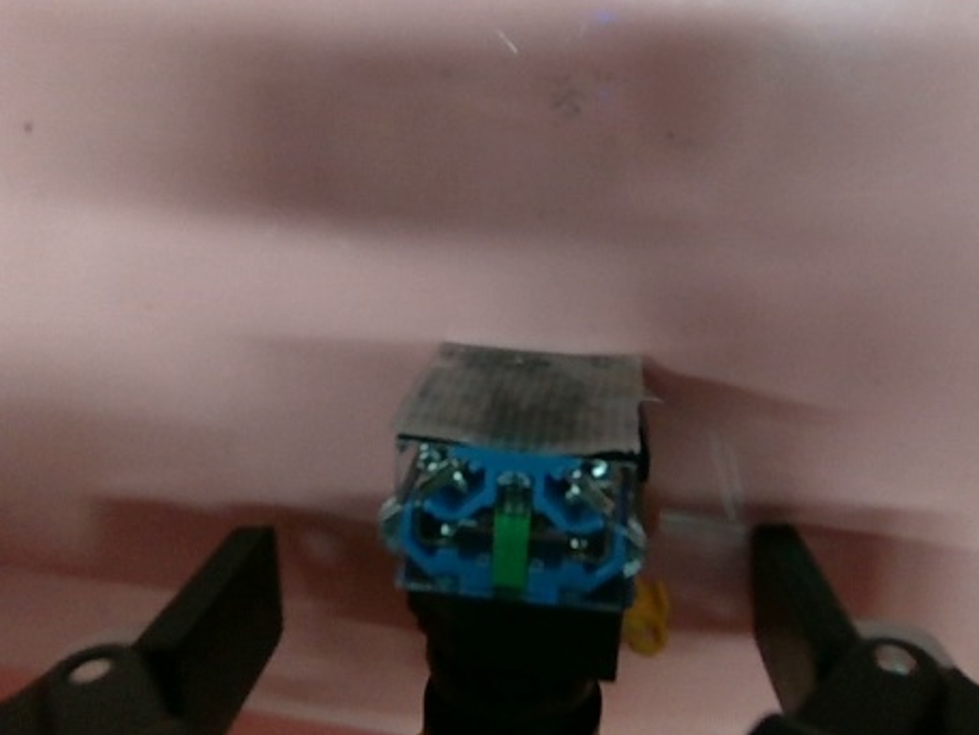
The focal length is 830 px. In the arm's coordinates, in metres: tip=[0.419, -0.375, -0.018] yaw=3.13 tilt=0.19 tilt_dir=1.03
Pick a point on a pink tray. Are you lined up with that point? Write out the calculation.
Pink tray: pixel (780, 163)
Where the gripper would land: (516, 554)
Gap right in the image ~ 0.046 m
Gap up in the image ~ 0.080 m
Image right, in the arm's axes = (cos(yaw), sin(yaw)) = (cos(3.13), sin(3.13)) = (-1.000, 0.012)
Image up, in the arm's axes = (-sin(yaw), cos(yaw)) = (-0.012, -1.000)
Move = gap right * image right + gap up * image up = 0.046 * (-1.000, 0.012) + 0.080 * (-0.012, -1.000) = (-0.047, -0.079) m
New position = tip + move = (0.419, -0.375) + (-0.047, -0.079) = (0.372, -0.454) m
Length of the move = sqrt((-0.047)**2 + (-0.079)**2) = 0.092 m
Lined up (within 0.02 m)? 0.092 >= 0.02, so no
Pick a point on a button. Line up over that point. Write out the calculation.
Button: pixel (517, 560)
Where the gripper would land: (516, 554)
Gap right in the image ~ 0.007 m
Gap up in the image ~ 0.027 m
Image right, in the arm's axes = (cos(yaw), sin(yaw)) = (cos(3.13), sin(3.13)) = (-1.000, 0.012)
Image up, in the arm's axes = (-sin(yaw), cos(yaw)) = (-0.012, -1.000)
Move = gap right * image right + gap up * image up = 0.007 * (-1.000, 0.012) + 0.027 * (-0.012, -1.000) = (-0.007, -0.027) m
New position = tip + move = (0.419, -0.375) + (-0.007, -0.027) = (0.412, -0.402) m
Length of the move = sqrt((-0.007)**2 + (-0.027)**2) = 0.028 m
Lined up already (within 0.02 m)? 0.028 >= 0.02, so no
